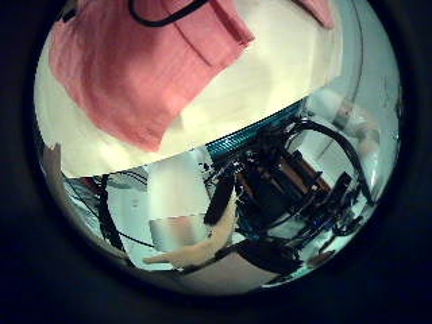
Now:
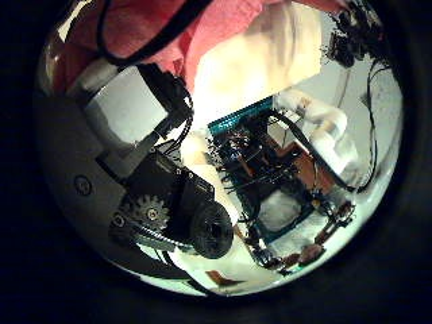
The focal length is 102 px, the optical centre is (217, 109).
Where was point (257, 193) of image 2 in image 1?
[261, 218]
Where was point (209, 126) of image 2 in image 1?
[209, 146]
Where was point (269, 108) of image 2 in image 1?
[293, 115]
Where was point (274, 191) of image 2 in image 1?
[282, 214]
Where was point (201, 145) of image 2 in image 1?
[190, 194]
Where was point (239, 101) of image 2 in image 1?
[275, 100]
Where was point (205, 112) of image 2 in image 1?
[202, 121]
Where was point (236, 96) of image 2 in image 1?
[273, 87]
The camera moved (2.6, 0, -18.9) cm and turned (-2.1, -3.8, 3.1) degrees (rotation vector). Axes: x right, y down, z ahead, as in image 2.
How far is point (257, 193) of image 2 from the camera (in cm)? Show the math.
Match in image 1: (261, 218)
Lens distortion: too large to triangulate
Depth ≈ 53.3 cm
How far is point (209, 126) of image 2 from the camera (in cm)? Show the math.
Match in image 1: (209, 146)
Lens distortion: small
Corrected for the turn = (209, 146) rotated by (2.1, 3.8, -3.1) degrees = (218, 142)
Disparity in y = 142 − 126 = 16 px
Pixels from centre = 142 − 109 = 33 px
Depth = (focal length × move down − pixels from centre × move ahead) / disparity = (102 × 0 − 33 × (-18.9)) / 16 = (0 − (-623.7)) / 16 = 623.7 / 16 = 39.0 cm
